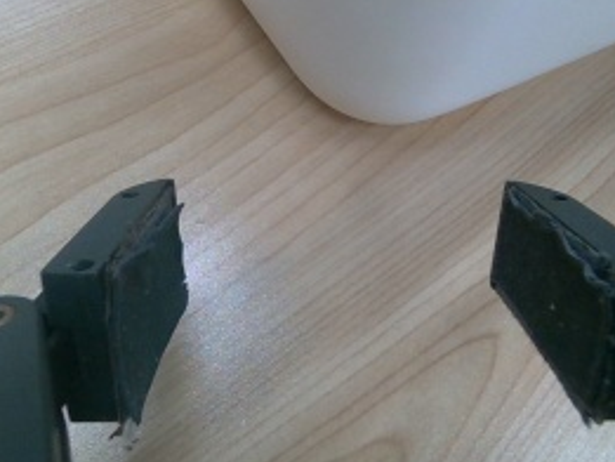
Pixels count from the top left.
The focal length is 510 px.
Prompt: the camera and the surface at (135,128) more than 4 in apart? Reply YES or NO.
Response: YES

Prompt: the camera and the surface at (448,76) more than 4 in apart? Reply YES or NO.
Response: YES

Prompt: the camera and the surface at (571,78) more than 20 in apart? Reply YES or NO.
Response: NO

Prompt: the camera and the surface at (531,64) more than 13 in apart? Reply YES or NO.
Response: NO

